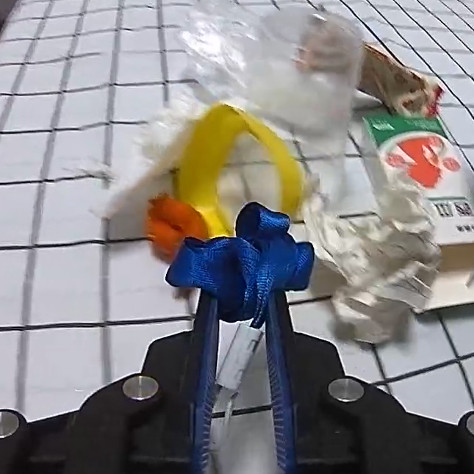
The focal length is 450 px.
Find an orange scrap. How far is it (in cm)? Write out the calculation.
Location: (173, 223)
Edge pixels: (148, 240), (193, 208)
Size in pixels = sqrt((193 - 148)^2 + (240 - 208)^2) = 55 px
Real size ≈ 2.6 cm
Distance = focal length * real size / size in pixels = 450 * 2.6 / 55 = 21.3 cm
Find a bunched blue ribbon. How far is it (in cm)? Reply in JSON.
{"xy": [242, 259], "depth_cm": 11.8}
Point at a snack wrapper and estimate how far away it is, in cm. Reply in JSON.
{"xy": [400, 79], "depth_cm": 28.0}
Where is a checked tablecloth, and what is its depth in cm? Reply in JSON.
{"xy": [66, 109], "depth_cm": 29.3}
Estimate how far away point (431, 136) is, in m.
0.253
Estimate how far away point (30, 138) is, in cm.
27.0
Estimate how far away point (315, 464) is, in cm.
6.4
